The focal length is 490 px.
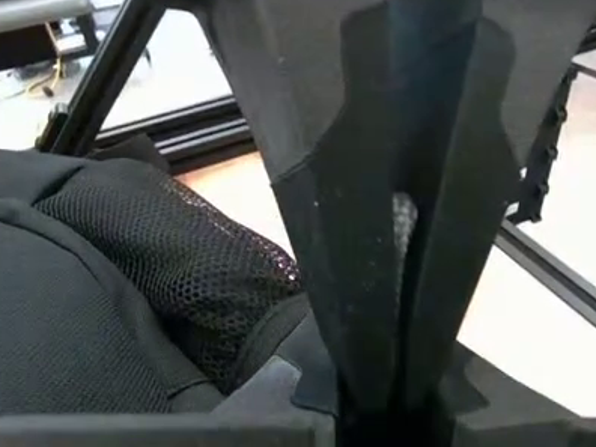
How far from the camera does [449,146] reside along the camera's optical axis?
0.206ft

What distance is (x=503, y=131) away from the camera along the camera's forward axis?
0.063m

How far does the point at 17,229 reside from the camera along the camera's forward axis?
175 millimetres

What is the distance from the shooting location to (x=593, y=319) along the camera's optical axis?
0.228 meters

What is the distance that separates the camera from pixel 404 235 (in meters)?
0.066

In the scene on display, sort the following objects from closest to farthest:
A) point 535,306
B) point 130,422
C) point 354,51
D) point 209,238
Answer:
point 130,422
point 354,51
point 209,238
point 535,306

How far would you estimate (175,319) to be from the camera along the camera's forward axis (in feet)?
0.547

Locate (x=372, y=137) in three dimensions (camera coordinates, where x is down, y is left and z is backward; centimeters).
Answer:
(-1.1, -0.9, -6.0)

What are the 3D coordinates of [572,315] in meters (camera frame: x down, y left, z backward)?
(0.045, -0.136, -0.234)

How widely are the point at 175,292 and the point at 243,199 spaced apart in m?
0.203

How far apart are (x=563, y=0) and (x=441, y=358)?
5.0 centimetres

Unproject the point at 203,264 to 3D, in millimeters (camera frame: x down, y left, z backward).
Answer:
(14, 32, -168)

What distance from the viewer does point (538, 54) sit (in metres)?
0.061

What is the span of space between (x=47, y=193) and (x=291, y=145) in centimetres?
16.3

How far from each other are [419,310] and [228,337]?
10.5 cm

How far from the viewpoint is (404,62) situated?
68 mm

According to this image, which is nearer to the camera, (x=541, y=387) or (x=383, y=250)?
(x=383, y=250)

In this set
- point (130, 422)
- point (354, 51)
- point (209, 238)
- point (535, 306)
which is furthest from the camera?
point (535, 306)

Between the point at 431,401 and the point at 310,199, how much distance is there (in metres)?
0.031

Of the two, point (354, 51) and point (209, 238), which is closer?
point (354, 51)

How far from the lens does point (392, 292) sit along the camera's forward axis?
6.6 cm

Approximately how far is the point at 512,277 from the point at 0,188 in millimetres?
245

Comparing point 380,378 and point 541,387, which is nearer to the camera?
point 380,378
